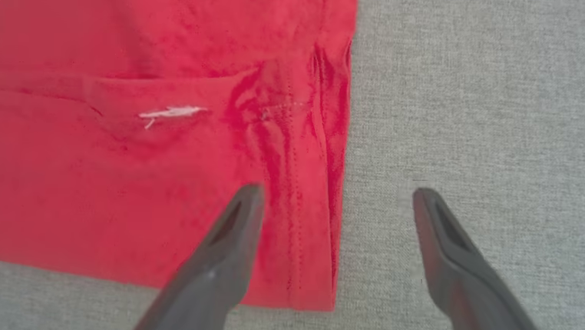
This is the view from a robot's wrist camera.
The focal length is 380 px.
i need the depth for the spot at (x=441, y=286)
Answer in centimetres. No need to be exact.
8 cm
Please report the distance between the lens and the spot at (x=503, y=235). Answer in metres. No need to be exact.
0.16 m
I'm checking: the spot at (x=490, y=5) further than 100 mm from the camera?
Yes
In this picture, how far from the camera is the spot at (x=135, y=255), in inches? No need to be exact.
7 in
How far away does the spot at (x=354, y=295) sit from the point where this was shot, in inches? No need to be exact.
6 in
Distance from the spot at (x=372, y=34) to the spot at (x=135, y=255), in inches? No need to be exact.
6 in
